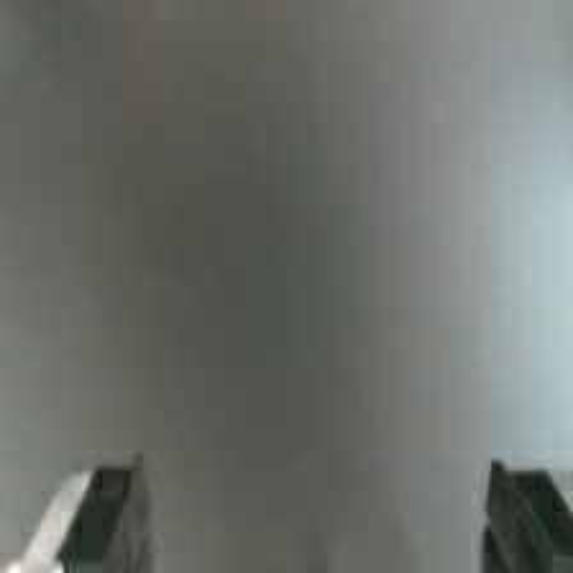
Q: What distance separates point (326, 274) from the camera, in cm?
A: ~15.2 centimeters.
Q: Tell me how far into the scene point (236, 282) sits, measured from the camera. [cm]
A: ~15.1 centimeters.
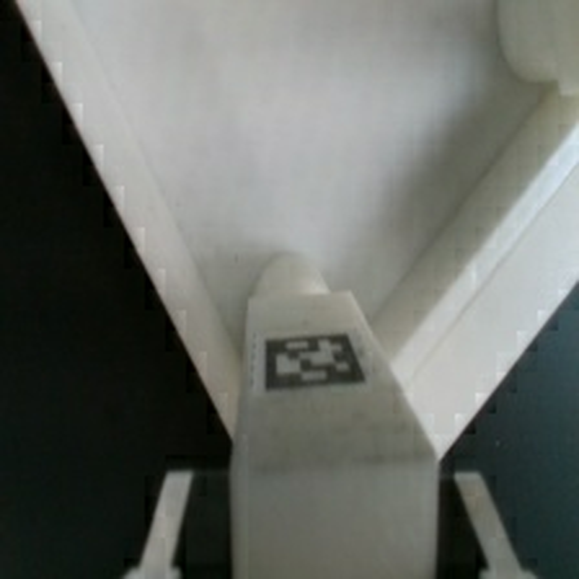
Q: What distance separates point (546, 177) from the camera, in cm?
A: ~13.3 centimeters.
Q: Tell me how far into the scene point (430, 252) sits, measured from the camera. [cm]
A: ~15.5 centimeters.
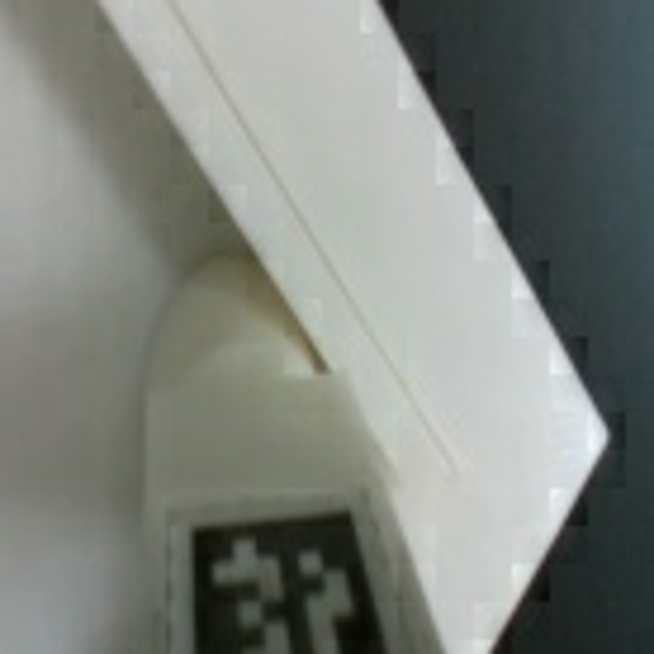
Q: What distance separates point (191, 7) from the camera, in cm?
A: ~10.5 centimeters.
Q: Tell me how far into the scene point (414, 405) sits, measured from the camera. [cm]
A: ~12.4 centimeters.
